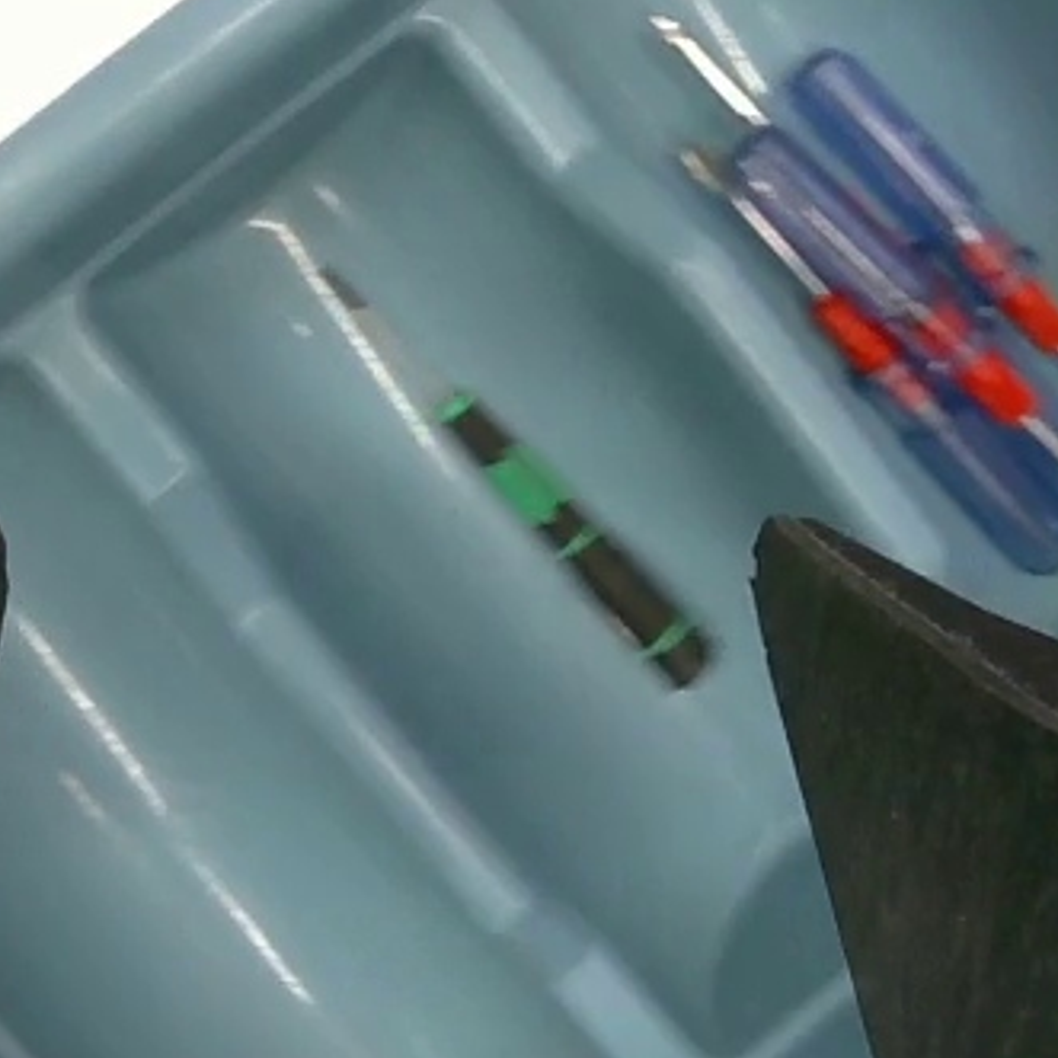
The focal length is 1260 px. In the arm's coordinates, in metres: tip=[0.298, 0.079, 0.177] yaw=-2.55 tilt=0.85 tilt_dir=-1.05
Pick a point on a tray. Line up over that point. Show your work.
Tray: pixel (302, 631)
Spot straight below the gripper: (327, 446)
Offset right in the picture ≈ -0.007 m
Offset up in the picture ≈ -0.035 m
Picture right, in the arm's axes = (cos(yaw), sin(yaw)) = (cos(-2.55), sin(-2.55)) = (-0.830, -0.558)
Picture up, in the arm's axes = (-sin(yaw), cos(yaw)) = (0.558, -0.830)
Move = offset right × picture right + offset up × picture up = -0.007 × (-0.830, -0.558) + (-0.035) × (0.558, -0.830) = (-0.014, 0.033) m
New position = tip + move = (0.298, 0.079) + (-0.014, 0.033) = (0.284, 0.112) m
Length of the move = √((-0.014)² + 0.033²) = 0.036 m
Lined up before the move (within 0.02 m)? 0.036 ≥ 0.02, so no
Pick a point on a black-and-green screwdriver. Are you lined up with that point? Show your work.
Black-and-green screwdriver: pixel (656, 631)
Spot straight below the gripper: (327, 446)
Offset right in the picture ≈ 0.087 m
Offset up in the picture ≈ -0.050 m
Picture right, in the arm's axes = (cos(yaw), sin(yaw)) = (cos(-2.55), sin(-2.55)) = (-0.830, -0.558)
Picture up, in the arm's axes = (-sin(yaw), cos(yaw)) = (0.558, -0.830)
Move = offset right × picture right + offset up × picture up = 0.087 × (-0.830, -0.558) + (-0.050) × (0.558, -0.830) = (-0.100, -0.007) m
New position = tip + move = (0.298, 0.079) + (-0.100, -0.007) = (0.198, 0.072) m
Length of the move = √((-0.100)² + (-0.007)²) = 0.100 m
Lined up (within 0.02 m)? 0.100 ≥ 0.02, so no
